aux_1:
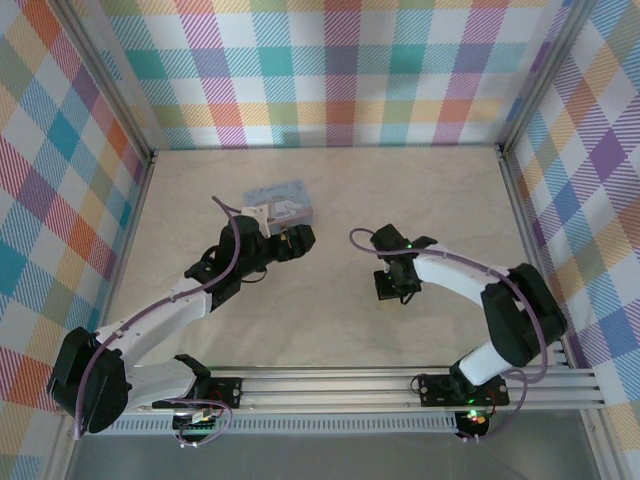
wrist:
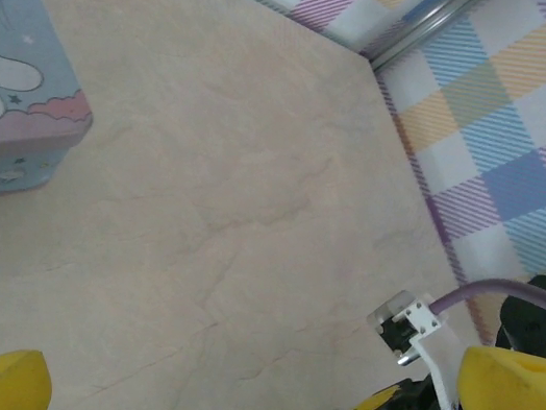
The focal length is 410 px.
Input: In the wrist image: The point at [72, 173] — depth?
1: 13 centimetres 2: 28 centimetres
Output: 2
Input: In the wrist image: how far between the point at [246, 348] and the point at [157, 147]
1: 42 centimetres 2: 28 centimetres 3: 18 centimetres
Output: 3
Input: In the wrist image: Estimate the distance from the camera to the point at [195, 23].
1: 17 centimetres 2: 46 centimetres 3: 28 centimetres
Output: 2
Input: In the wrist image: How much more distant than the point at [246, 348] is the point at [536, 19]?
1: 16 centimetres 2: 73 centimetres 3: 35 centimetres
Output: 3
